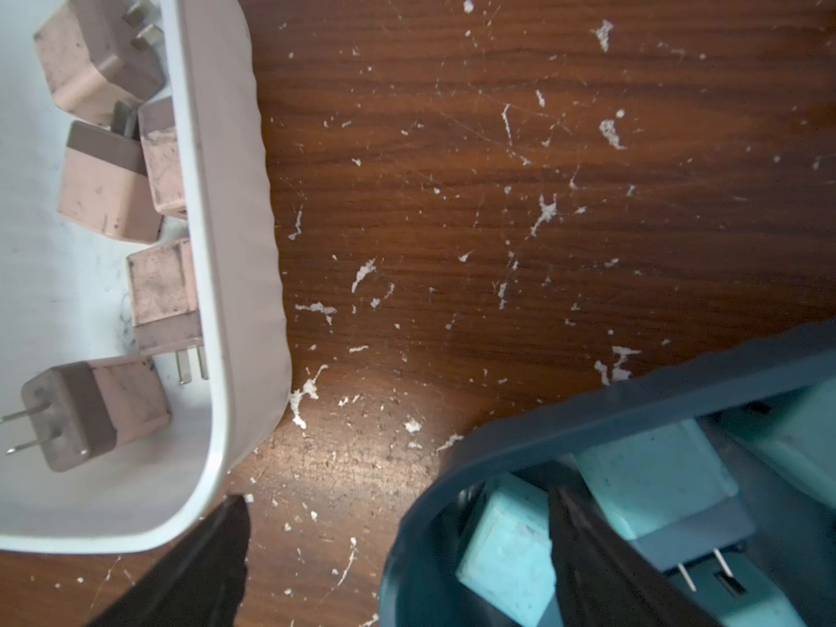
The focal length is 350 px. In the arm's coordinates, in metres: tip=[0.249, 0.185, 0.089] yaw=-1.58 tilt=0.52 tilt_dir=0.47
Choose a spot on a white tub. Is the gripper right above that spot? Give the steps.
White tub: pixel (3, 288)
Where the gripper would land: (430, 430)
Gap right in the image ≈ -0.217 m
Gap up in the image ≈ 0.063 m
Image right, in the arm's axes = (cos(yaw), sin(yaw)) = (cos(-1.58), sin(-1.58)) = (-0.009, -1.000)
Image up, in the arm's axes = (-sin(yaw), cos(yaw)) = (1.000, -0.009)
Move = gap right * image right + gap up * image up = -0.217 * (-0.009, -1.000) + 0.063 * (1.000, -0.009) = (0.065, 0.216) m
Goal = tip + move = (0.249, 0.185) + (0.065, 0.216) = (0.314, 0.401) m
Distance to move = sqrt(0.065^2 + 0.216^2) = 0.226 m
Lined up (within 0.02 m)? 0.226 >= 0.02, so no
